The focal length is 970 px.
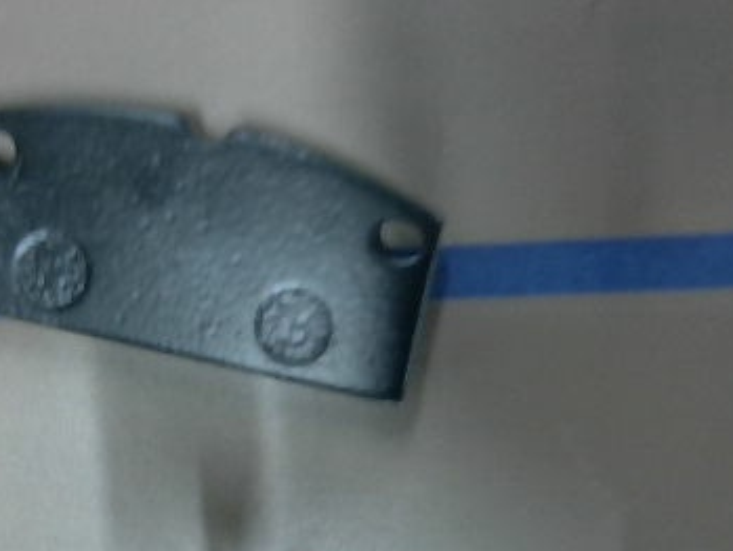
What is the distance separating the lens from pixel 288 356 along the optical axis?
174 millimetres

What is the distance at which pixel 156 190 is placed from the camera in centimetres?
17.4

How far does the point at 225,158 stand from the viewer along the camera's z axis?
0.17 m

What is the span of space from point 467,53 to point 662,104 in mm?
36

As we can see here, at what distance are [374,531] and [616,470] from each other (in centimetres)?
4.7

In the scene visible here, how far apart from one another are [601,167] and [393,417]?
60 millimetres

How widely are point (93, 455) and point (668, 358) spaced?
0.364 ft

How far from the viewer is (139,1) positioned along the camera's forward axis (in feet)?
0.59

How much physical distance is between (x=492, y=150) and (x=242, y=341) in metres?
0.06

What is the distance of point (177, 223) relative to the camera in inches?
6.83

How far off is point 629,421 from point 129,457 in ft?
0.31

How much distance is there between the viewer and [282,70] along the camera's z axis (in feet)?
0.59

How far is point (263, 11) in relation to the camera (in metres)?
0.18

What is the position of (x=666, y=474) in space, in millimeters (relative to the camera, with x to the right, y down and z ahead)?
(57, 37, 184)

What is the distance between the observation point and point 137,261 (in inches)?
6.85

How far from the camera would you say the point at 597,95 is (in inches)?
7.09

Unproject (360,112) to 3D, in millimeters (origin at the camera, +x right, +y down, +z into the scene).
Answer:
(-1, -30, 181)

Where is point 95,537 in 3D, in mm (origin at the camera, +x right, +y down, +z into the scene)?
(-53, 51, 187)
